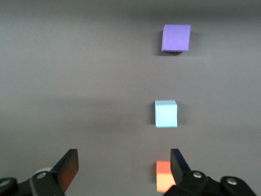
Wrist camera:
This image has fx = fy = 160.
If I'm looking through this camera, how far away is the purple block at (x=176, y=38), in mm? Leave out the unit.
393

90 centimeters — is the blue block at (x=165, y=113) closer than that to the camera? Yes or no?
yes

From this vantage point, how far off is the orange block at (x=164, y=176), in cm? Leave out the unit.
47.6

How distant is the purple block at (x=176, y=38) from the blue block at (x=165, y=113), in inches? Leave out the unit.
7.7

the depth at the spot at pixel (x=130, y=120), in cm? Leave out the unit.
51.2

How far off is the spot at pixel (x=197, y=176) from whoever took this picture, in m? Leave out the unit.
0.102

